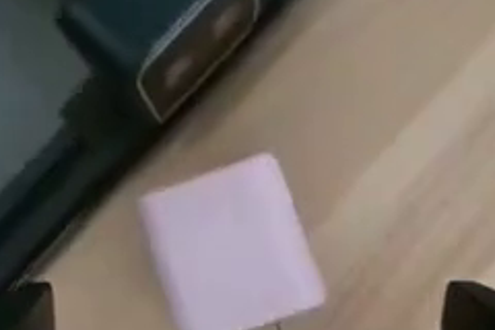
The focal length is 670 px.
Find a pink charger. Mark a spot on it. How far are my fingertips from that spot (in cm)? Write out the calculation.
Where the fingertips would meet: at (260, 309), depth ≈ 10.9 cm
Pink charger: at (229, 248), depth ≈ 17.8 cm
Ahead = object depth − fingertip depth = 17.8 − 10.9 = 6.9 cm
Right of the fingertips ≈ -0.1 cm
Down from the fingertips ≈ -0.4 cm
Total distance = √(ahead² + right² + down²) = √(6.9² + (-0.1)² + (-0.4)²) = 6.9 cm
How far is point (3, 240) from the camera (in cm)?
20.9
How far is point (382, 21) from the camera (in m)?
0.21
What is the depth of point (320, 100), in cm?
20.5
